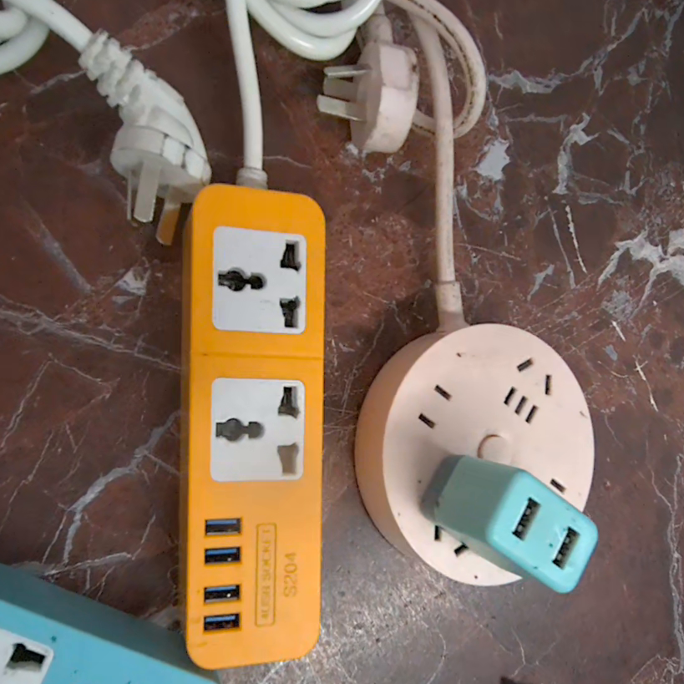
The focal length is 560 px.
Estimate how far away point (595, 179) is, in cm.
28.0
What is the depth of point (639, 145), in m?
0.288
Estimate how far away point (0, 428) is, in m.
0.203
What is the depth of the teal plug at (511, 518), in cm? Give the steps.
True size ≈ 2.9 cm
Endpoints: (490, 560), (533, 476)
Size in the image = sqrt((533 - 490)^2 + (560 - 476)^2) = 94 px
Depth = focal length * true size / size in the image = 560 * 2.9 / 94 = 17.3 cm
